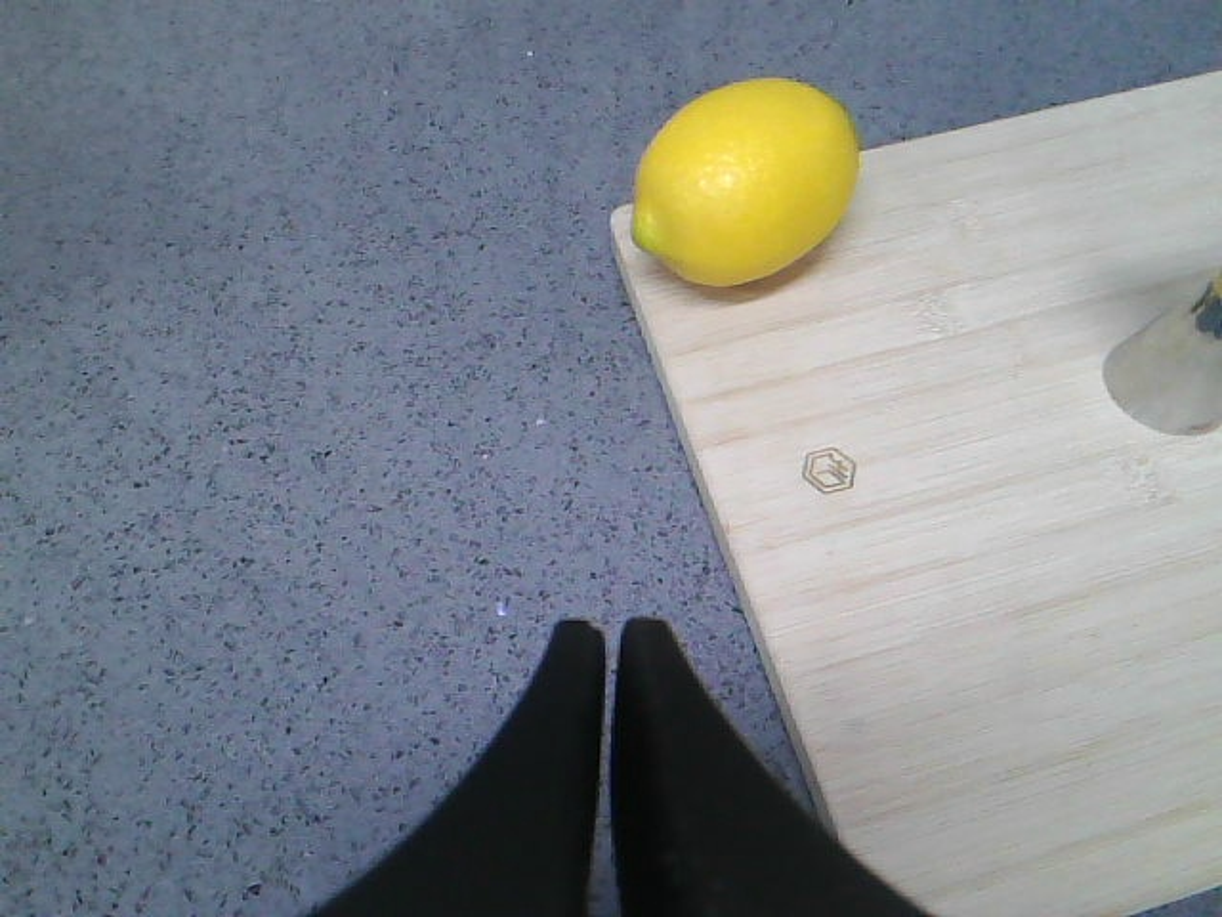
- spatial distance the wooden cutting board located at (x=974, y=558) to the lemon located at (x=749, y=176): 5.4 inches.
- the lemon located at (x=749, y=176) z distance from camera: 11.9 inches.
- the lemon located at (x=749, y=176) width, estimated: 2.9 inches.
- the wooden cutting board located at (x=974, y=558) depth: 11.4 inches.
